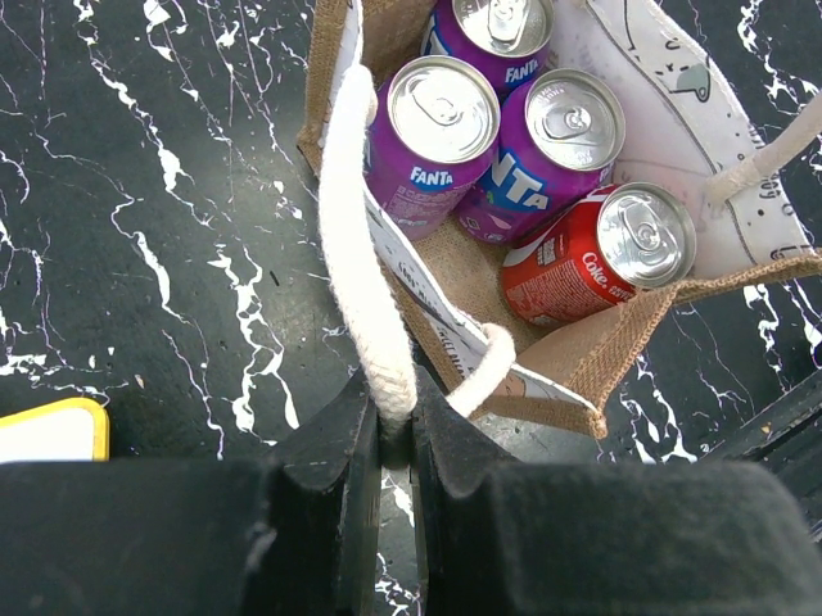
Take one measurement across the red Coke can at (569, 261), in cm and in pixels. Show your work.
True span ≈ 11.6 cm
Edges: (503, 288), (688, 214)
Apparent span = √((688 − 503)² + (288 − 214)²) = 199 px
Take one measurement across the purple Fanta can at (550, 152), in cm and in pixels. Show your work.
True span ≈ 10.1 cm
Edges: (511, 239), (586, 73)
Apparent span = √((586 − 511)² + (239 − 73)²) = 182 px
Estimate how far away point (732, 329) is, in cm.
37.6
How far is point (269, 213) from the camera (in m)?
0.323
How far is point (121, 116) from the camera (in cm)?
31.5
